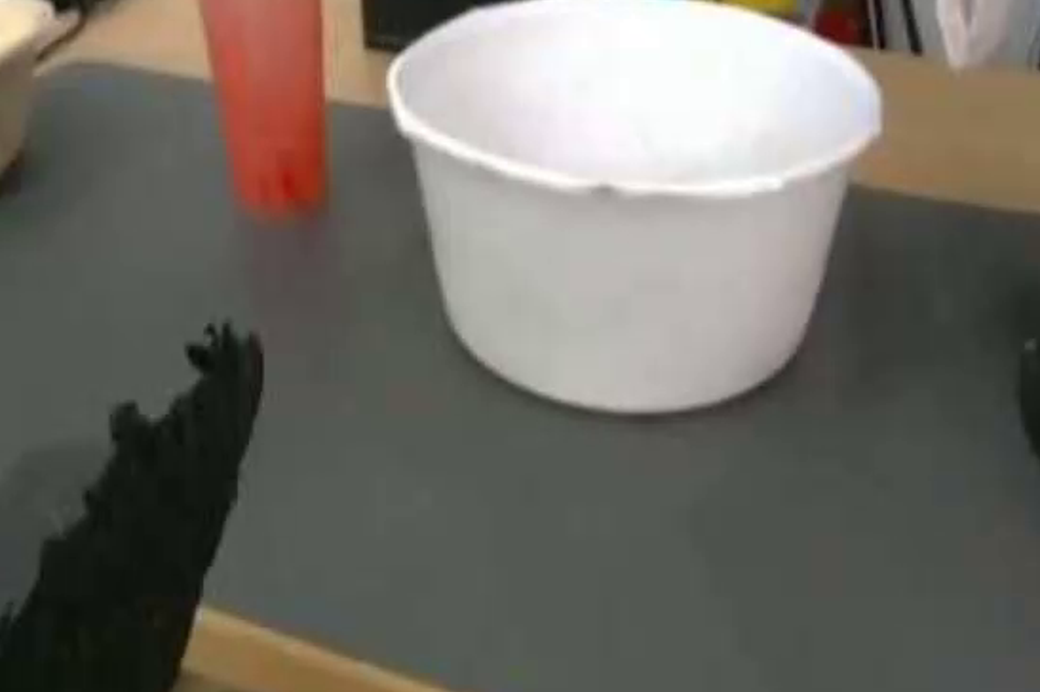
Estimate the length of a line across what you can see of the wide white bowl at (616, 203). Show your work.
Physical size ≈ 18.5 cm
Edges: (423, 203), (843, 203)
Apparent size = 843 − 423 = 420 px
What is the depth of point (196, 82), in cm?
72.0
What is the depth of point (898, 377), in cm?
45.4
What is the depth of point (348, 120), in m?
0.67
